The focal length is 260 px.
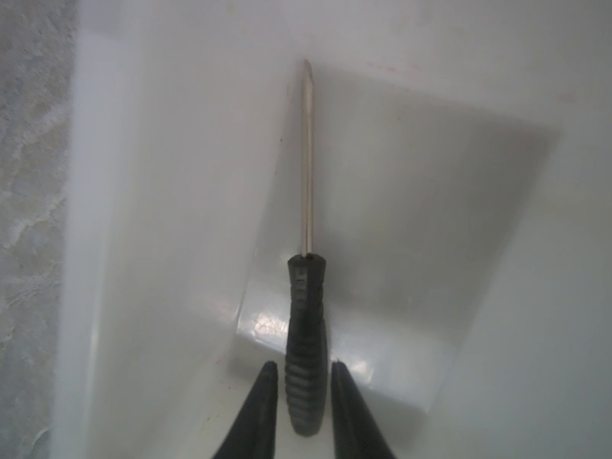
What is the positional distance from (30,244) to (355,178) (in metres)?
0.19

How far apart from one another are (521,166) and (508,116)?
18mm

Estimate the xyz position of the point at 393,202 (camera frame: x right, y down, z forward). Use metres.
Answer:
(0.037, -0.011, 0.106)

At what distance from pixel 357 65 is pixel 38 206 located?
181 mm

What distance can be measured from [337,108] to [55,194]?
0.16m

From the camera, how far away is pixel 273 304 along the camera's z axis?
12.8 cm

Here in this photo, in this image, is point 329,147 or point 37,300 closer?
point 329,147

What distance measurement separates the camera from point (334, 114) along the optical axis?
0.10 metres

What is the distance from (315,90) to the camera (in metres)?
0.10

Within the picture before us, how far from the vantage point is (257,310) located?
13.0 cm

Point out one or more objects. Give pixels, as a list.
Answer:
- white bin [155, 199]
- screwdriver [305, 317]

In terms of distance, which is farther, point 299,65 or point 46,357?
point 46,357

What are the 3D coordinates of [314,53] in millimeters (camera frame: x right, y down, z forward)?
(4, -63, 99)

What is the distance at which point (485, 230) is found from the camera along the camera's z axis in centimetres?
10.0

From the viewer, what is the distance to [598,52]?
84 mm

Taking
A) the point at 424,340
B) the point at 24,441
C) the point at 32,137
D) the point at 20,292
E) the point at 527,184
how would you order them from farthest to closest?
the point at 24,441
the point at 20,292
the point at 32,137
the point at 424,340
the point at 527,184

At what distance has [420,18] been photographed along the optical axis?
0.09 m

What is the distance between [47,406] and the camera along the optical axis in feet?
0.56
